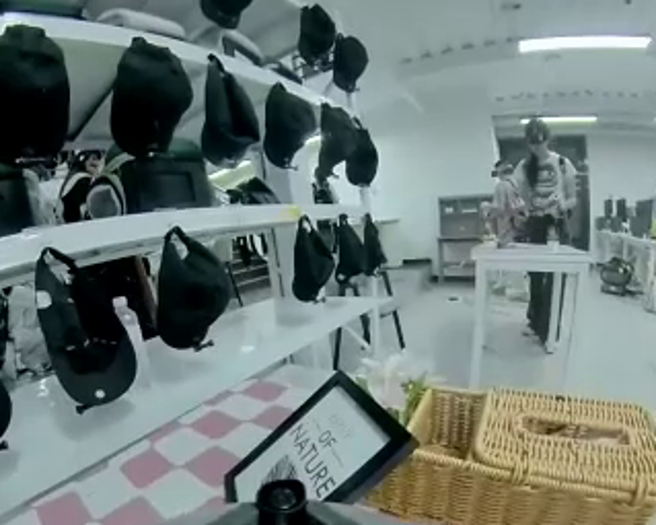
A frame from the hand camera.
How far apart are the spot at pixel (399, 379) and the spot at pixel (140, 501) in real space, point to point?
around 360mm

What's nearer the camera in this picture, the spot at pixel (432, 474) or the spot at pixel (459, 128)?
the spot at pixel (432, 474)

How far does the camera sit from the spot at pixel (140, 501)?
around 264mm

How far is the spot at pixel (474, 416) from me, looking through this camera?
around 316mm

